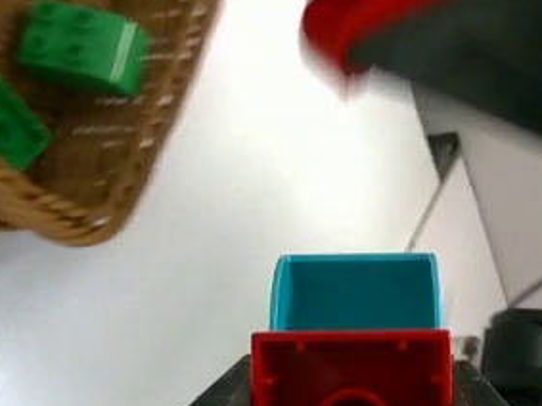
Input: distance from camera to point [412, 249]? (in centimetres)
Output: I'd say 71.0cm.
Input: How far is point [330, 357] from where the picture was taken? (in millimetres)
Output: Around 119mm.
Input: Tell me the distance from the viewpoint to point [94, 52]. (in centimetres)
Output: That's 35.4cm.
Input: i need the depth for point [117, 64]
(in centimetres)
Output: Somewhere near 35.6cm.
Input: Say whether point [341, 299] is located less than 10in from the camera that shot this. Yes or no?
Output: Yes
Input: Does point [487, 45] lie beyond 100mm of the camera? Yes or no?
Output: Yes
